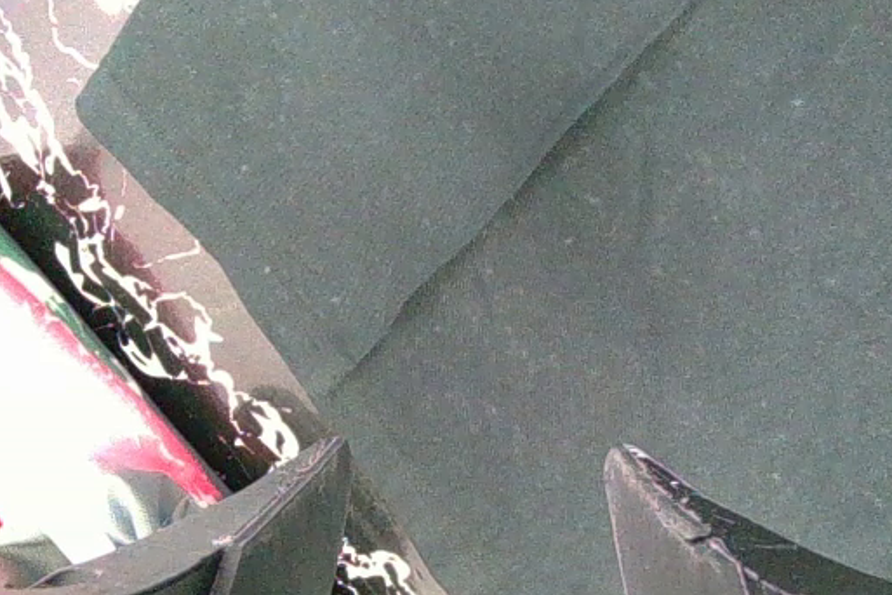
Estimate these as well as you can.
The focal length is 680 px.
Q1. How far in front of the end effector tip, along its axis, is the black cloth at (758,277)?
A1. 0.065m

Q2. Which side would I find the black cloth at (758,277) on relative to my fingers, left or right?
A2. right

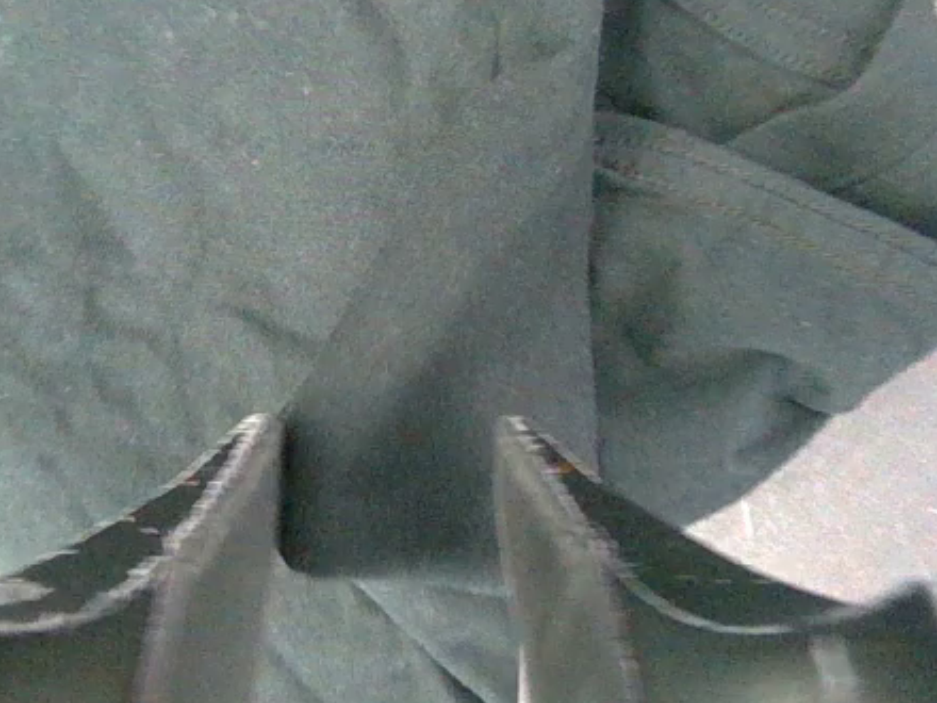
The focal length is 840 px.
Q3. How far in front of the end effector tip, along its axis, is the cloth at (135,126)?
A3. 0.070m

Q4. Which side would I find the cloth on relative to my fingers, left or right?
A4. left

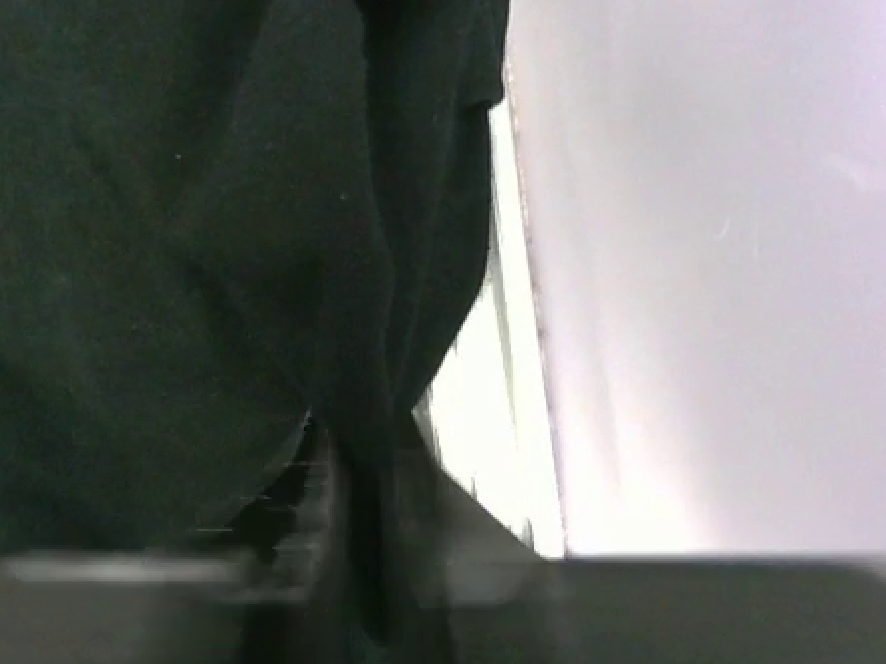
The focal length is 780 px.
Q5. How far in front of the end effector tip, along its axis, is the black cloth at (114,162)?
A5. 0.046m

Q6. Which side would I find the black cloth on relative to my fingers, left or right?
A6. left

